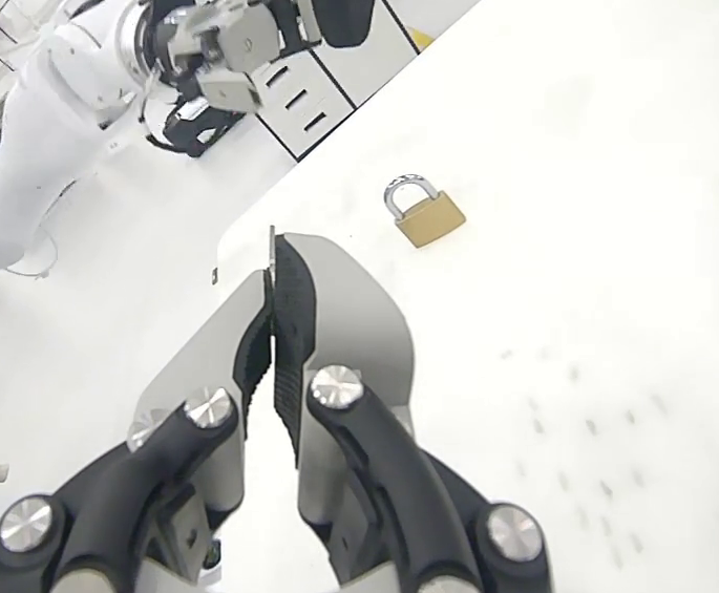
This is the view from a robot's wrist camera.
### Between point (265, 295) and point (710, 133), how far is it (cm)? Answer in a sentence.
They're about 31.1cm apart.

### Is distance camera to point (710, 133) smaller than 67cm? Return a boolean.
True

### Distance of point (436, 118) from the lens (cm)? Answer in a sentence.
That's 52.2cm.

